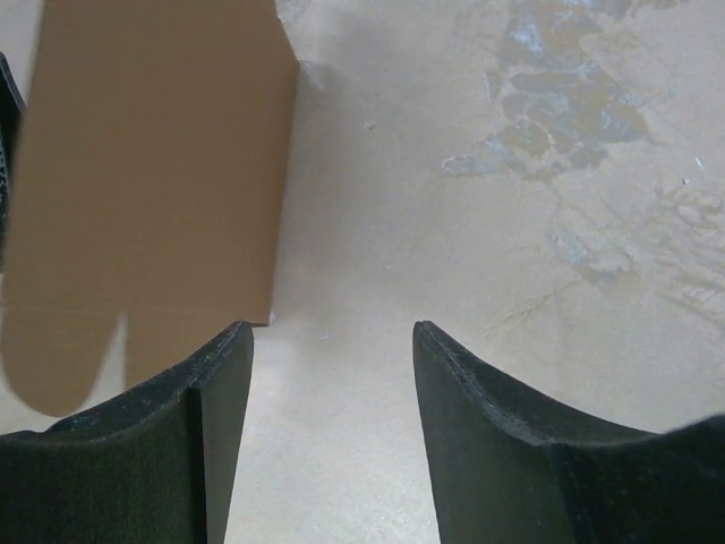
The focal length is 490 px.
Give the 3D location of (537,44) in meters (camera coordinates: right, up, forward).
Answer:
(0.105, 0.137, 0.304)

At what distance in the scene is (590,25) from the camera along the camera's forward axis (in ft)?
0.982

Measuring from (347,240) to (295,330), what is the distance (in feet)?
0.215

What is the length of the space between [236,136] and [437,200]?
12.5cm

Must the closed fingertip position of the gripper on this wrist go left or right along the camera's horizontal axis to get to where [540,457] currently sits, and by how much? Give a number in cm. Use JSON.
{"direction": "right", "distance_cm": 3.0}

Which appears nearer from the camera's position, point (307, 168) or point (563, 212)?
point (563, 212)

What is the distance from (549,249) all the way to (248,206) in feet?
0.568

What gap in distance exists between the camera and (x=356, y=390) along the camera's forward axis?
0.980ft

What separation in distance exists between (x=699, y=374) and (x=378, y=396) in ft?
0.565

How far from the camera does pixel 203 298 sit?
23.4 cm

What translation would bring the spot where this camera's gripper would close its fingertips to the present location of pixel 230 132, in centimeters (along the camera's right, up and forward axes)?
(-5.6, 8.7, 9.4)

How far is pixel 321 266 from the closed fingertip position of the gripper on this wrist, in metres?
0.165

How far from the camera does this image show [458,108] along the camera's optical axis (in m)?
0.308

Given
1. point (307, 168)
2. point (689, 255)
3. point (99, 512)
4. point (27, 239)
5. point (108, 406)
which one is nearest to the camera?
point (99, 512)

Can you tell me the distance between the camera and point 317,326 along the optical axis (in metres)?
0.308

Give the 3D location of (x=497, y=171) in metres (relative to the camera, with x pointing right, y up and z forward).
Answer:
(0.080, 0.060, 0.299)

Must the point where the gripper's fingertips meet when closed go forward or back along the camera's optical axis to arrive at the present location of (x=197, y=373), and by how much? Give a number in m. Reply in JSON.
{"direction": "back", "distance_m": 0.051}

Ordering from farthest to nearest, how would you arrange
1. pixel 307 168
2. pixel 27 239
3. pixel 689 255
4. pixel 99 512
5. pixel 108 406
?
pixel 307 168
pixel 689 255
pixel 27 239
pixel 108 406
pixel 99 512

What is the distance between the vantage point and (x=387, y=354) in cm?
29.8

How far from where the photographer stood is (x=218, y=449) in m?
0.102

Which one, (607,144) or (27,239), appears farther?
(607,144)

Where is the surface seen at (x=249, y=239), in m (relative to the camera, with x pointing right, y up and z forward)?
(-0.064, 0.018, 0.277)

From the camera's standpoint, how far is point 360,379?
29.9 cm

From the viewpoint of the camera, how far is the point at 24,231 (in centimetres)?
14.3

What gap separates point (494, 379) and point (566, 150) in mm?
235

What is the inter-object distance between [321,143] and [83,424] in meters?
0.274

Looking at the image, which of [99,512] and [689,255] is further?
[689,255]
